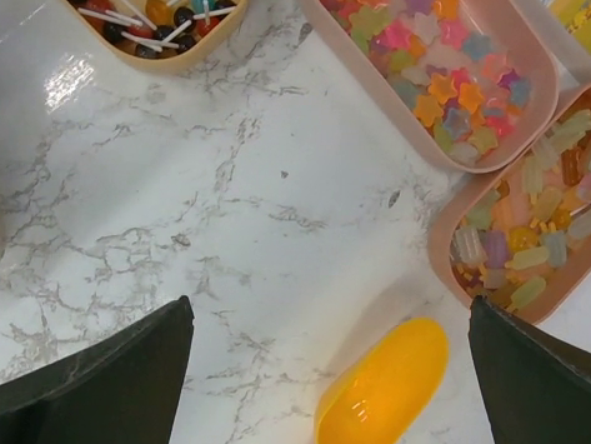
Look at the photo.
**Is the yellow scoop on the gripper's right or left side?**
right

